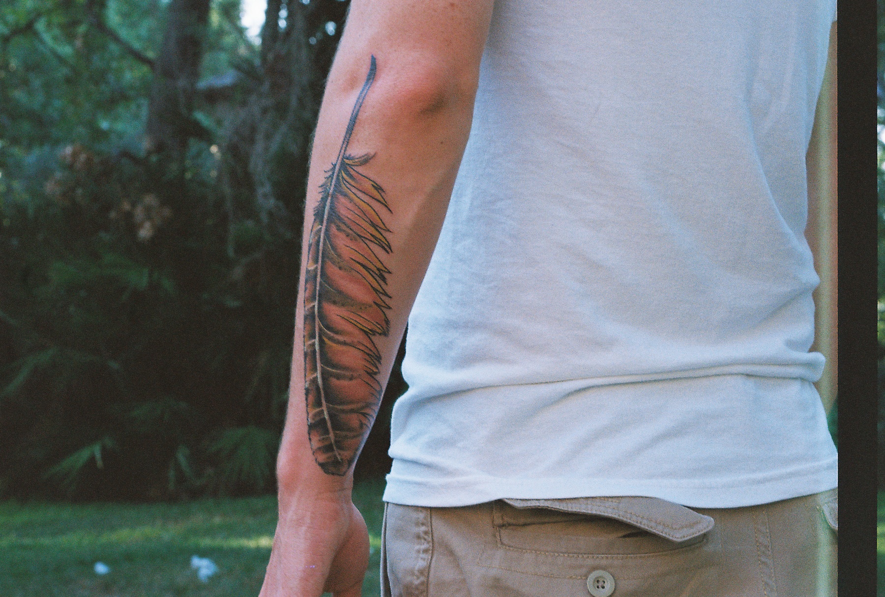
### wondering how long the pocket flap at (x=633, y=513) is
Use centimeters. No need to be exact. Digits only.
13

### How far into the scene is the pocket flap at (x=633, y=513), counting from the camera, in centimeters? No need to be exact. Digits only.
82

